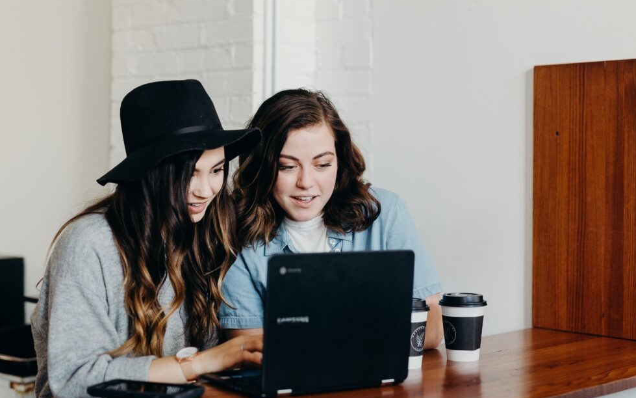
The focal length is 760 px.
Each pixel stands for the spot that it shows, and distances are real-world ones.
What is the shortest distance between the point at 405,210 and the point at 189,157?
64cm

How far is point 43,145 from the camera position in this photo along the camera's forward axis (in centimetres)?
309

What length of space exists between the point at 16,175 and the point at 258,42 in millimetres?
1379

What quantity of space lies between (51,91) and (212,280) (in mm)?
1709

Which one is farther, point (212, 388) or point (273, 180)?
point (273, 180)

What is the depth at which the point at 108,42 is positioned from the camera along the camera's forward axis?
2.89m

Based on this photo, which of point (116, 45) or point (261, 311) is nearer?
point (261, 311)

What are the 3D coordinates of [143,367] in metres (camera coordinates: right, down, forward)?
(-0.31, 0.30, 1.35)

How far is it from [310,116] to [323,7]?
83 cm

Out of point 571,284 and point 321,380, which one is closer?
point 321,380

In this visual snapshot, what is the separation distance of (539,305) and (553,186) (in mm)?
332

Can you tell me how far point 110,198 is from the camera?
1.62m

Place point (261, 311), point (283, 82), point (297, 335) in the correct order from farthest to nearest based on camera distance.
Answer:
point (283, 82)
point (261, 311)
point (297, 335)

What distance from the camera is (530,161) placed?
213 cm

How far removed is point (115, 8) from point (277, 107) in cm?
118

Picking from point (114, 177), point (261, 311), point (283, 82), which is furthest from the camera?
point (283, 82)

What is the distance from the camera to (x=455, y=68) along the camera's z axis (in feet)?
7.45

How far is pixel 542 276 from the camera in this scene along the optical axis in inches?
82.5

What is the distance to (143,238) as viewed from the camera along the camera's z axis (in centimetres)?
155

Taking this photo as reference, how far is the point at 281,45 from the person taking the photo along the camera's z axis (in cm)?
246

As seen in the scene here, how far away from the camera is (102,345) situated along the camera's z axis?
140cm

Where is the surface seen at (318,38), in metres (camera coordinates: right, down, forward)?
(0.00, -0.55, 2.57)

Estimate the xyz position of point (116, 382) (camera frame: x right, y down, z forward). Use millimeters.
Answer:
(-337, 307, 1260)
